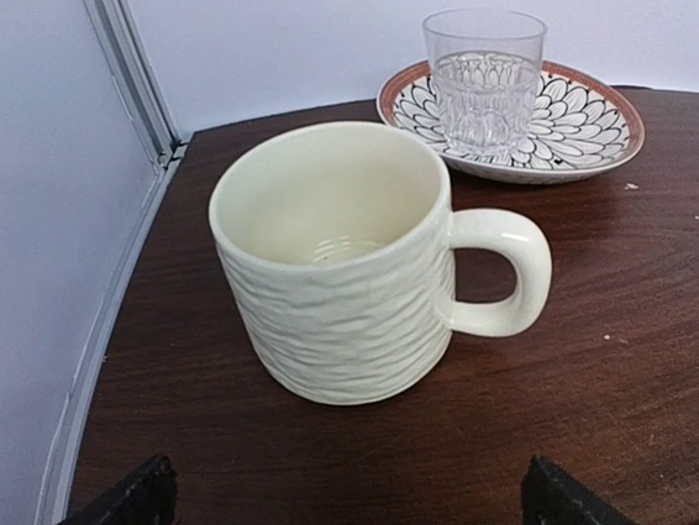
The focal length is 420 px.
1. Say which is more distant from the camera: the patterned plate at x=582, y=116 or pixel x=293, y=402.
patterned plate at x=582, y=116
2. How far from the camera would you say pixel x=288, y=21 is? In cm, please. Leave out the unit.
35.2
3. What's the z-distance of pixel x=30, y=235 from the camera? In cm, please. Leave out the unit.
22.4
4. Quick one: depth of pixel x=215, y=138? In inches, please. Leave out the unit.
14.8
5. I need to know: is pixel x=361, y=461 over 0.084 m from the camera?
yes
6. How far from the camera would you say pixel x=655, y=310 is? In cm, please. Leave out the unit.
18.3
